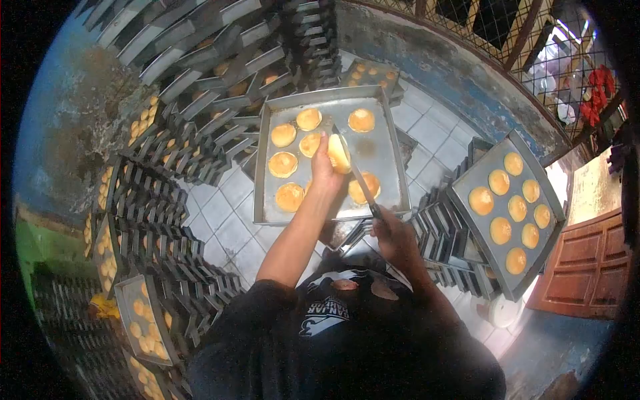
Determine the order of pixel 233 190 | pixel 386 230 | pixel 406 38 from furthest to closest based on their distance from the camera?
pixel 233 190, pixel 406 38, pixel 386 230

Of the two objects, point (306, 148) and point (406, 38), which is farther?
point (406, 38)

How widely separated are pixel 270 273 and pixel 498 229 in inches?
25.59

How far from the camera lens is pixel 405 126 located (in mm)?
1664

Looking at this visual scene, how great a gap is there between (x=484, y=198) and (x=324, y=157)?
492 millimetres

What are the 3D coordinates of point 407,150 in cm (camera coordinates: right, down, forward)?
(28.5, -16.5, 66.9)

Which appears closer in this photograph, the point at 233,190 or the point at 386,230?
the point at 386,230

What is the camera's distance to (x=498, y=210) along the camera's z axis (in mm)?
489

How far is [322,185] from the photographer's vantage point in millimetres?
445

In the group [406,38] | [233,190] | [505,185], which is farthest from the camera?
[233,190]

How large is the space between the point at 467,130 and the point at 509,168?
122.4cm

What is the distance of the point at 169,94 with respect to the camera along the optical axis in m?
0.479

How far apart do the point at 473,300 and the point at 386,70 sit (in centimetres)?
206.5

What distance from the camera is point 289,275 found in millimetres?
386

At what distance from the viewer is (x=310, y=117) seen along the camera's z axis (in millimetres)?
659

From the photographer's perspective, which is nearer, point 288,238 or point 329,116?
point 288,238

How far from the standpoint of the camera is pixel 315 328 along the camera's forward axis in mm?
211

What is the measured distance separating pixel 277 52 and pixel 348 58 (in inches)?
65.07

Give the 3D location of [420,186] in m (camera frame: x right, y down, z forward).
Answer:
(0.721, -0.083, 1.461)

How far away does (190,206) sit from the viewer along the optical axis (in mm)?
1735

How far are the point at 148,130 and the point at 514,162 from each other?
1867 millimetres

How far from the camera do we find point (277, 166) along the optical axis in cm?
63.5

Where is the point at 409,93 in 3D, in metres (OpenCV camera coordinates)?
(0.776, -0.965, 1.627)
